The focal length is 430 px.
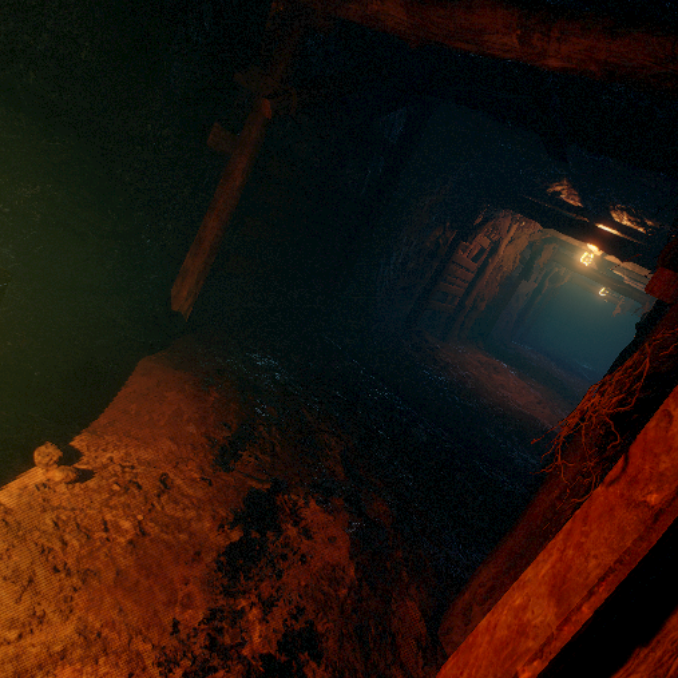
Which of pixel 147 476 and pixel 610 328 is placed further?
pixel 610 328

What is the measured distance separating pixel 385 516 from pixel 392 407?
2.59 meters

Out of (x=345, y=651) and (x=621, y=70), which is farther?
(x=345, y=651)

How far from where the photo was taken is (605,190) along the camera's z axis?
703 centimetres

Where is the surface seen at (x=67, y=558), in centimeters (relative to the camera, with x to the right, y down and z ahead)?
(-147, 118, 251)

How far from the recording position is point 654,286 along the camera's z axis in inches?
91.4

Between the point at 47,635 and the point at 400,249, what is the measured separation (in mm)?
7758

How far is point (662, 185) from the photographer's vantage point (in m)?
5.63

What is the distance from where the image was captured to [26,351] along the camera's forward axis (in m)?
3.85

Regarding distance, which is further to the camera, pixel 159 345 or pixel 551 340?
pixel 551 340

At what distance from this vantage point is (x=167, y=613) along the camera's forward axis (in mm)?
2510

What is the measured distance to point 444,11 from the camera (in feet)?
9.26

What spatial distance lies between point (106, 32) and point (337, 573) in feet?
15.2

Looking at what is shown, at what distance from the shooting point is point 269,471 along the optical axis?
379 centimetres

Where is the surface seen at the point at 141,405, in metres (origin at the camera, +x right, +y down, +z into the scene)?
(-1.69, 0.55, 3.83)

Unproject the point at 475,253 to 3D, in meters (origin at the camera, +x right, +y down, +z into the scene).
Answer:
(3.82, -2.42, 11.61)

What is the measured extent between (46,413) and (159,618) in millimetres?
1765

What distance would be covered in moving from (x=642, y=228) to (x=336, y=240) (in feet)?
19.7

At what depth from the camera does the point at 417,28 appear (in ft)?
10.0

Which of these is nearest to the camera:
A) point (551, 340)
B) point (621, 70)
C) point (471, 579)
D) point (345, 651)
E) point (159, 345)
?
point (621, 70)

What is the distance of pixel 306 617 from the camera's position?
2769 mm

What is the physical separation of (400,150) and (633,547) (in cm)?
619

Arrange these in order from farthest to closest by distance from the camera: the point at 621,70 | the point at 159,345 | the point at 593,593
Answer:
1. the point at 159,345
2. the point at 621,70
3. the point at 593,593
